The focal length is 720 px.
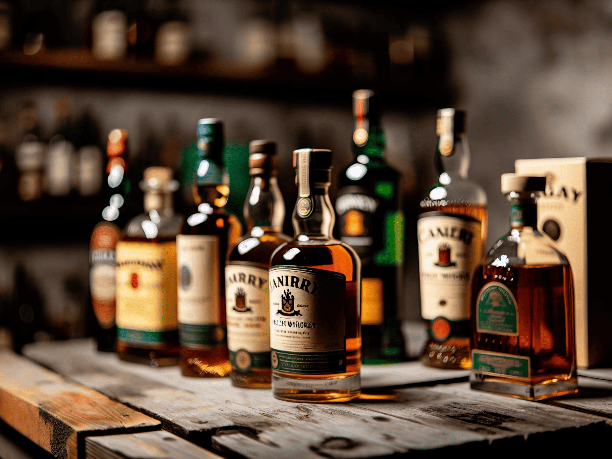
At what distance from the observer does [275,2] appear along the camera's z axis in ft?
10.2

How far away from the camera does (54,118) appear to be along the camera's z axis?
2.64m

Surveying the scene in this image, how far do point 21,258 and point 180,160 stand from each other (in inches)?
27.3

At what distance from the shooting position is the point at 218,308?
1.05m

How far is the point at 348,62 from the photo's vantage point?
3022 mm

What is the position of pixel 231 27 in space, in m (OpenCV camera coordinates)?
(-0.32, -0.86, 3.05)

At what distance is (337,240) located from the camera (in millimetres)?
931

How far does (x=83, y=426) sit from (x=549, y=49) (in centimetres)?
250

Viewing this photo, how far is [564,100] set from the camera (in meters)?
2.70

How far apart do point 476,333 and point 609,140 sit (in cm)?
185

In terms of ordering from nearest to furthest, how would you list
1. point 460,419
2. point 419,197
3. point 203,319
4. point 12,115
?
point 460,419 < point 203,319 < point 12,115 < point 419,197

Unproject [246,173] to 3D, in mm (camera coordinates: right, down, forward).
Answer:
(-138, -129, 1667)

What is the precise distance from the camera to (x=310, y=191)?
0.91m

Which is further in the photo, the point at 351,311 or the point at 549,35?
the point at 549,35

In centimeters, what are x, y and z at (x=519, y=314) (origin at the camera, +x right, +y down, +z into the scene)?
(26, 10, 86)

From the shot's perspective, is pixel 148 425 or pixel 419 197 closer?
pixel 148 425

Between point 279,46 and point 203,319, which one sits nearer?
point 203,319

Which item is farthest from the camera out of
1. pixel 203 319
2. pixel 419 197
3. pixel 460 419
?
pixel 419 197

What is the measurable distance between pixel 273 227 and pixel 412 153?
255 cm

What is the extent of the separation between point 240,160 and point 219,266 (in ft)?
2.03

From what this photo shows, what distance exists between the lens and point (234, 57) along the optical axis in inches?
121

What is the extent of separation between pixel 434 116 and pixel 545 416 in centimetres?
273

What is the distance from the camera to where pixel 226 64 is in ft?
9.09
